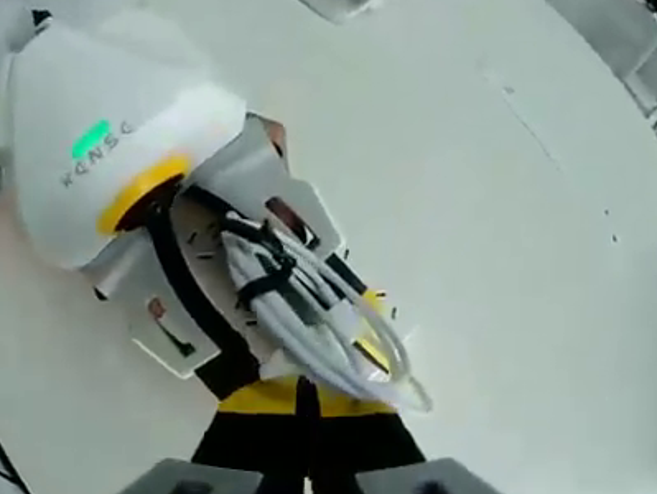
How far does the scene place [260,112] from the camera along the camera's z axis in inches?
9.95

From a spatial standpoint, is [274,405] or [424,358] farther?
[424,358]

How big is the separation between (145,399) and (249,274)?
0.121 metres

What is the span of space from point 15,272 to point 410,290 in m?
0.280

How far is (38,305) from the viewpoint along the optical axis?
16.7 cm

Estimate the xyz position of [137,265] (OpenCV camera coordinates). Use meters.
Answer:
(-0.077, 0.008, 0.126)

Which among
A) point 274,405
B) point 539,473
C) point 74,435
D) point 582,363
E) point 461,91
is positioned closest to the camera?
point 274,405

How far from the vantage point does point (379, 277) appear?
23.3cm

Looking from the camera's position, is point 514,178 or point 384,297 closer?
point 384,297

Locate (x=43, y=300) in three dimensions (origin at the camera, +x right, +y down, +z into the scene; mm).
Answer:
(-184, 38, 169)

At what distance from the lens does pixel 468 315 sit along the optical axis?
0.241 meters

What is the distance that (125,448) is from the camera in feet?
0.516

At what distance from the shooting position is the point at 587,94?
440 millimetres

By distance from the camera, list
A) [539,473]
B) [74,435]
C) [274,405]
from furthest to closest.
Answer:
[539,473] > [74,435] > [274,405]

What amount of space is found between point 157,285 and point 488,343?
227 millimetres

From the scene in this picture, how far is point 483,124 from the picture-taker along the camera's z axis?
316 mm

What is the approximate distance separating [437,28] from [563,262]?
313 mm

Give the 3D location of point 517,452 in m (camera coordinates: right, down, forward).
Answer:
(0.155, 0.167, 0.215)

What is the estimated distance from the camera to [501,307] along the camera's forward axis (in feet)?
0.823

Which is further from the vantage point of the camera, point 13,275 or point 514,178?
point 514,178

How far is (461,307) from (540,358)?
98 mm

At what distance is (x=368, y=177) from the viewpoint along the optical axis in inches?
10.11

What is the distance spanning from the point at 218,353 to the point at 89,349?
0.106 metres
